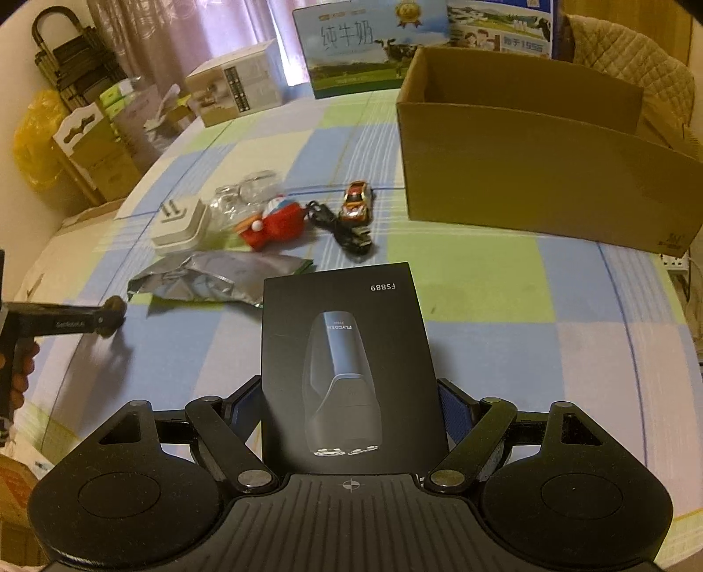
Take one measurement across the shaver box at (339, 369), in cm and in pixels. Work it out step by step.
Physical size ≈ 6.7 cm
Edge pixels: (262, 370), (433, 369)
Size in the image = √((433 - 262)² + (370 - 369)²) = 171 px
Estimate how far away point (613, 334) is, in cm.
20.8
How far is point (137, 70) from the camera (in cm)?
119.0
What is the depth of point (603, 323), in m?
0.215
